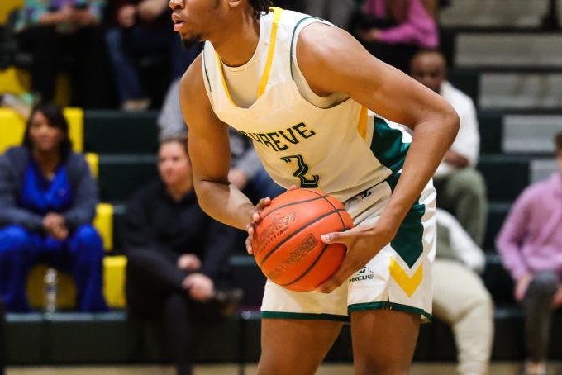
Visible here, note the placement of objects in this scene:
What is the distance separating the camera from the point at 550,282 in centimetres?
1097

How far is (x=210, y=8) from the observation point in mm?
5517

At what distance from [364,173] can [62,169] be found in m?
5.48

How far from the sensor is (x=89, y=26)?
12.8m

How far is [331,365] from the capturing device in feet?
35.6

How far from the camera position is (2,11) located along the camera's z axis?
45.5ft

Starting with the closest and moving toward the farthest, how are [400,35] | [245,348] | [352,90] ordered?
[352,90]
[245,348]
[400,35]

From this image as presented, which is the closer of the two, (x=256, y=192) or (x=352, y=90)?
(x=352, y=90)

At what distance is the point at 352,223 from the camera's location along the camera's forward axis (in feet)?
18.0

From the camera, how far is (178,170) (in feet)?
35.6

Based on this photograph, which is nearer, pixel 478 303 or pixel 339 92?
pixel 339 92

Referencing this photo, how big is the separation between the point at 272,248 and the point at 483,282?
649 cm

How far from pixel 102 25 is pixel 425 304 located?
773 centimetres

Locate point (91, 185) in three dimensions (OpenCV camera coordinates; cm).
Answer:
(-94, -1, 1108)

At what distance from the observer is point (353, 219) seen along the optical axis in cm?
579

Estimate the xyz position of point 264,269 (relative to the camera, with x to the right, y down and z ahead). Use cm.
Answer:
(-4, 20, 548)

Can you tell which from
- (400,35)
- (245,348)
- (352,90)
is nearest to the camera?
(352,90)

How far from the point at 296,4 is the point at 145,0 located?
0.97m

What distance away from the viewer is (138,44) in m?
12.8

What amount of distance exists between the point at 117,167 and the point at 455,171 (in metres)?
1.83

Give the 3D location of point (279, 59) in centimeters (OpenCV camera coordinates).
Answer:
(0, -32, 557)

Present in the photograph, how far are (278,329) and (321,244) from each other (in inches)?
22.5

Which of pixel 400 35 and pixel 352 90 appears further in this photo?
pixel 400 35
